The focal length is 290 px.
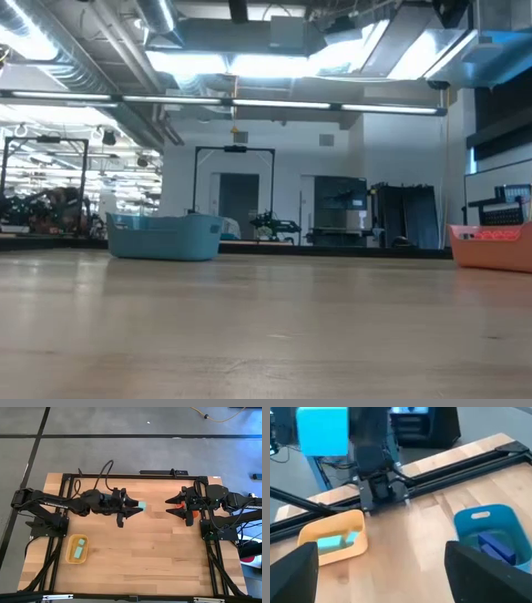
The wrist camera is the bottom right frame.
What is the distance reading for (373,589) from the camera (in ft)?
1.77

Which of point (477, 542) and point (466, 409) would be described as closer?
point (477, 542)

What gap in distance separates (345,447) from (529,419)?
303.6 cm

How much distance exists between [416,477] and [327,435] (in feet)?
2.06

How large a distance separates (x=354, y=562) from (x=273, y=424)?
40.9 centimetres

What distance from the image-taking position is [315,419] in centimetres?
17.6

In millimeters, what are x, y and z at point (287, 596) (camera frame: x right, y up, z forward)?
(-27, -22, 65)

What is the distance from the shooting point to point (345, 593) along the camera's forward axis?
54.4 cm

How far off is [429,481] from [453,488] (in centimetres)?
6.9

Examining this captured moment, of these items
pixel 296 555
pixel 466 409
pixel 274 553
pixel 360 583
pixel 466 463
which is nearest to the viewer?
pixel 296 555

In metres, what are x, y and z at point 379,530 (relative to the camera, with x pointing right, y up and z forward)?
(-0.053, -0.061, 0.678)

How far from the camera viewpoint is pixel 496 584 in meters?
0.08

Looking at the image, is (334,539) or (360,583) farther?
(334,539)

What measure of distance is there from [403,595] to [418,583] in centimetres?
3.5

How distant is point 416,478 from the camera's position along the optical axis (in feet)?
2.61

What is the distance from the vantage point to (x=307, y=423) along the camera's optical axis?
17.5cm

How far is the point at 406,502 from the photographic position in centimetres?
74.2

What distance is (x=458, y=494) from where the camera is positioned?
28.30 inches

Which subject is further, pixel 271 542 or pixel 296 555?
pixel 271 542

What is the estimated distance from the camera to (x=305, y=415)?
0.571ft

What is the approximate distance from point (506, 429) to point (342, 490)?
233.1 cm

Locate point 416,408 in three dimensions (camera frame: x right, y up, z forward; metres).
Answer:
(0.014, 0.091, 0.273)

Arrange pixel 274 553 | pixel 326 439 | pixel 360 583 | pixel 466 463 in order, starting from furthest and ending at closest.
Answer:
1. pixel 466 463
2. pixel 274 553
3. pixel 360 583
4. pixel 326 439
